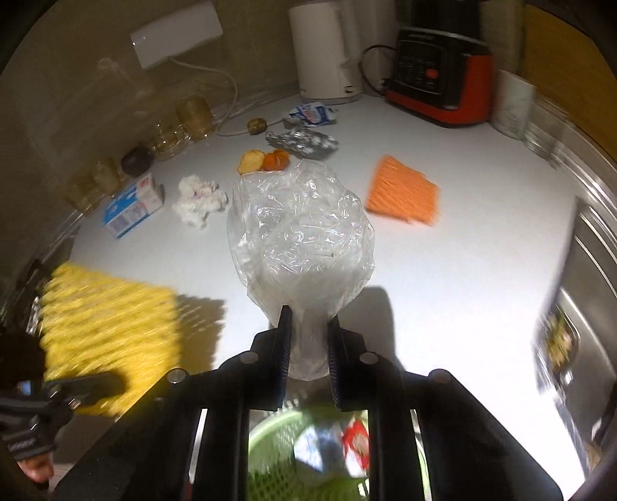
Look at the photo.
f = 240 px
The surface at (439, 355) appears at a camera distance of 0.15 meters.
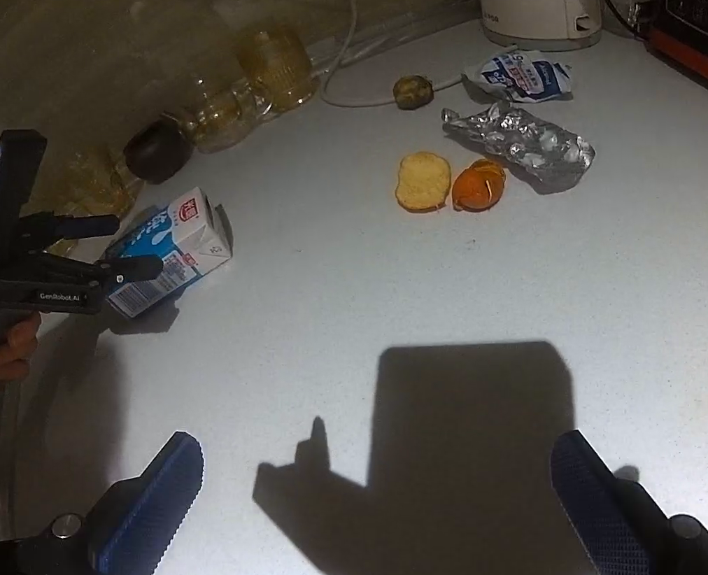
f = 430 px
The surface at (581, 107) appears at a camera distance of 0.32 meters.
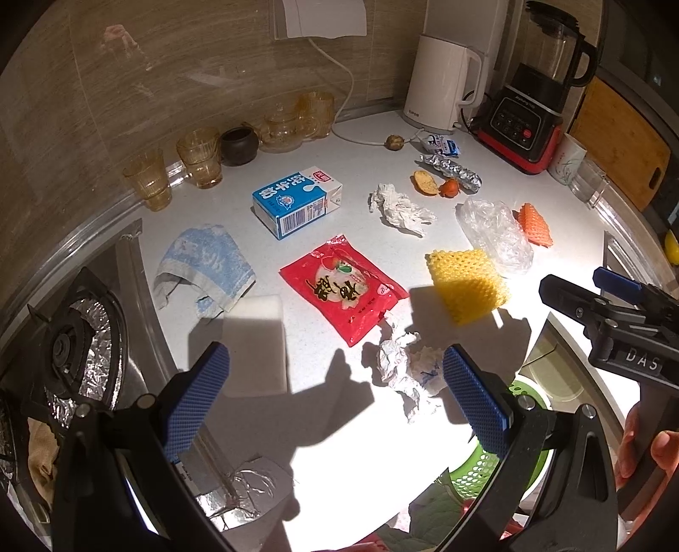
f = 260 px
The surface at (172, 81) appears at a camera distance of 0.27 meters.
